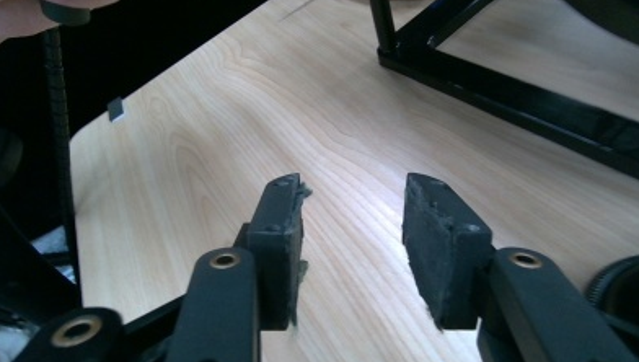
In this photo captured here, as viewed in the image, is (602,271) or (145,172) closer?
(602,271)

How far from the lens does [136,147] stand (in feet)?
1.307

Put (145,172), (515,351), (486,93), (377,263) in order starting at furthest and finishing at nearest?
(145,172)
(486,93)
(377,263)
(515,351)

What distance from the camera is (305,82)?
355mm

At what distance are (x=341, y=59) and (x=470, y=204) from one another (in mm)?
207

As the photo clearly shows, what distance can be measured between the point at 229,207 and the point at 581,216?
0.241 m

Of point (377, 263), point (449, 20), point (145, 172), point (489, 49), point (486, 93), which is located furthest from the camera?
point (145, 172)

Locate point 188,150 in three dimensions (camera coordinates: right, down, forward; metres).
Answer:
(-0.132, -0.030, 0.358)

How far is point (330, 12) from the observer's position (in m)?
0.420

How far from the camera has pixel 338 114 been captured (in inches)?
12.21

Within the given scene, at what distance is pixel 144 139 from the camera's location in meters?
0.401

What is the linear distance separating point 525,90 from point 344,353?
0.209 metres

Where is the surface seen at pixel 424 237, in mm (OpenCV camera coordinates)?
(27, 14, 89)

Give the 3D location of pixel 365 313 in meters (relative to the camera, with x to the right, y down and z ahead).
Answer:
(0.027, 0.077, 0.203)

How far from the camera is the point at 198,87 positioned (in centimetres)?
42.5

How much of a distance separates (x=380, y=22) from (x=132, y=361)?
0.300m

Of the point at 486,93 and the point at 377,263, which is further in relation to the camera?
the point at 486,93

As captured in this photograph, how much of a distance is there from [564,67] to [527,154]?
8.4 centimetres

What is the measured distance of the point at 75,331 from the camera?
2.25 inches

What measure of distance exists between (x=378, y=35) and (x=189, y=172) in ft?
0.701

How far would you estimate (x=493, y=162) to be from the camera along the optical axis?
23.1cm

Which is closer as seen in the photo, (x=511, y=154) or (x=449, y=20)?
(x=511, y=154)

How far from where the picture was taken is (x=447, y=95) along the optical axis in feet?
0.916
